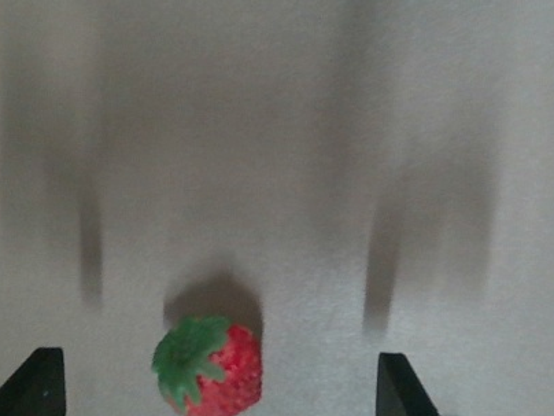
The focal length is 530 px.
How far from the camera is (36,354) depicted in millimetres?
142

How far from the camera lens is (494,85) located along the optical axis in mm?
151

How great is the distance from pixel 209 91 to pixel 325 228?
0.181 feet

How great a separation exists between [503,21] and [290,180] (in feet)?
0.246

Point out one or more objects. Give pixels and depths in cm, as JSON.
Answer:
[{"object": "strawberry", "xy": [207, 368], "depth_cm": 15.1}]

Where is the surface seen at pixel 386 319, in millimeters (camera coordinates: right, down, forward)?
(34, 35, 171)

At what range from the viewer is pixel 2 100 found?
0.165 metres

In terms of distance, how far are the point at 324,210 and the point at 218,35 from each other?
62mm

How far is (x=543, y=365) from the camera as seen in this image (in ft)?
0.558

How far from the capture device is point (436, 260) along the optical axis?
16.5 cm

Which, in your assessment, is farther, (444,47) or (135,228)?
(135,228)

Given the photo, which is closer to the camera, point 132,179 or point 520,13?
point 520,13

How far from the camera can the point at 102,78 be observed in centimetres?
16.0

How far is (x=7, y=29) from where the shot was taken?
0.522ft

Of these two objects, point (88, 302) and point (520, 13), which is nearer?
point (520, 13)

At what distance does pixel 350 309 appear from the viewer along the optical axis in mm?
171

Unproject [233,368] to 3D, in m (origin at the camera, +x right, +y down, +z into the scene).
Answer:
(-0.013, 0.046, 0.154)
